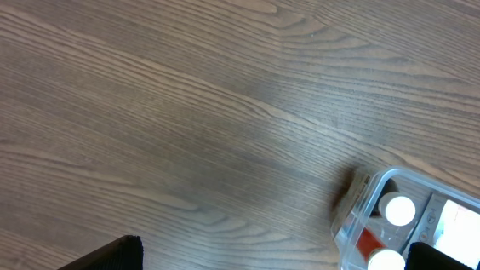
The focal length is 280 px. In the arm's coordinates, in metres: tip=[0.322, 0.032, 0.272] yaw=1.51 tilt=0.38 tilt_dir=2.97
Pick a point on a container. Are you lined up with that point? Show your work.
Container: at (356, 217)
Going straight down, the gripper lands at: (263, 163)
Error right in the image ≈ 0.096 m
Error up in the image ≈ -0.045 m
Image right, in the arm's axes = (cos(yaw), sin(yaw)) = (cos(1.51), sin(1.51)) = (0.061, 0.998)
Image up, in the arm's axes = (-sin(yaw), cos(yaw)) = (-0.998, 0.061)
Move = error right * image right + error up * image up = 0.096 * (0.061, 0.998) + (-0.045) * (-0.998, 0.061) = (0.051, 0.093) m
New position = tip + move = (0.322, 0.032) + (0.051, 0.093) = (0.373, 0.125) m
Length of the move = sqrt(0.051^2 + 0.093^2) = 0.106 m
Lined up (within 0.02 m)? 0.106 >= 0.02, so no
